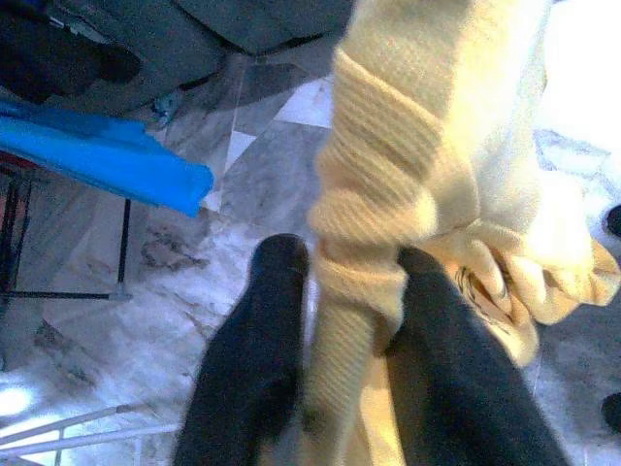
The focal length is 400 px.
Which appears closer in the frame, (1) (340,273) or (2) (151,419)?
(1) (340,273)

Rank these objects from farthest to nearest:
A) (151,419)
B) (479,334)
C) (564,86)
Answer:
(151,419) → (564,86) → (479,334)

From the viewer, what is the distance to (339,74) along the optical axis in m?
0.067

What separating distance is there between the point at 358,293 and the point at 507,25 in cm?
5.6

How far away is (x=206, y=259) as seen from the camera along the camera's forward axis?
43.84 inches

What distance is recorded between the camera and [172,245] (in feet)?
3.901

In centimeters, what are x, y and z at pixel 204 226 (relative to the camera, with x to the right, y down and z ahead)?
(-32.0, -1.7, 114.3)

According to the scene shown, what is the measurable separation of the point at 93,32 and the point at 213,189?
49.1cm

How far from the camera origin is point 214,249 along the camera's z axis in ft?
3.631

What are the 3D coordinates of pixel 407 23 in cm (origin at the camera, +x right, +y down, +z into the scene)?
(1.5, -3.4, 6.4)

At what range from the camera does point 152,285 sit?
1.194m

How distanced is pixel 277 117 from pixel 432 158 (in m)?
1.086

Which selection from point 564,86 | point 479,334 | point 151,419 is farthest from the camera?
point 151,419

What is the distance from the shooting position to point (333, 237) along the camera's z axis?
2.57 inches

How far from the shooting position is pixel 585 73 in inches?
31.53

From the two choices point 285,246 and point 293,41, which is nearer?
point 285,246

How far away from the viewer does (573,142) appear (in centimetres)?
78.5

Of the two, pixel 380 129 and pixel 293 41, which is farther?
pixel 293 41

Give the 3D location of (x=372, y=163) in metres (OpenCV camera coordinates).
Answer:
(0.009, -0.011, 0.063)

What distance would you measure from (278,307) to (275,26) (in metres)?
1.076

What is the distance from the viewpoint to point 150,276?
120.6cm

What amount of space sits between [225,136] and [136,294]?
1.851ft

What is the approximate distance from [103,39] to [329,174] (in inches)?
46.51
